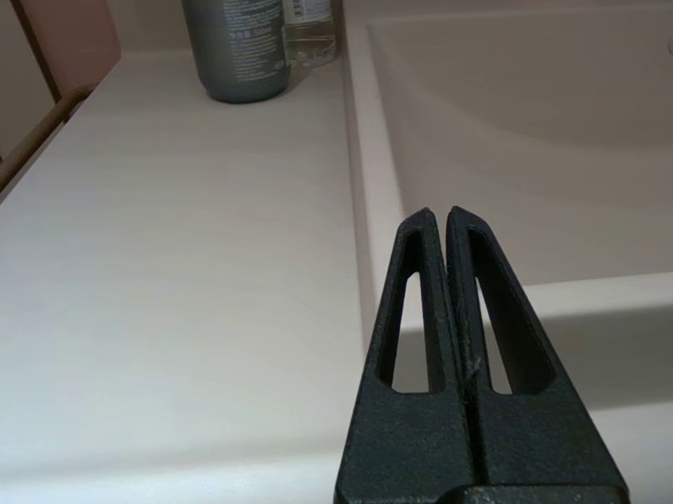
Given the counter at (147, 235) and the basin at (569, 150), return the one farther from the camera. The basin.
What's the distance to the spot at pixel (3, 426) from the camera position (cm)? 23.0 centimeters.
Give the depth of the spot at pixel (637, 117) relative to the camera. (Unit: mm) 455 millimeters.
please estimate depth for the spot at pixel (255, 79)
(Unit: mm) 432 millimeters.
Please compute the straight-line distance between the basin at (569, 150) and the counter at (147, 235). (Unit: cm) 35.0 centimeters.
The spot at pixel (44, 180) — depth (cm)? 37.5 centimeters.
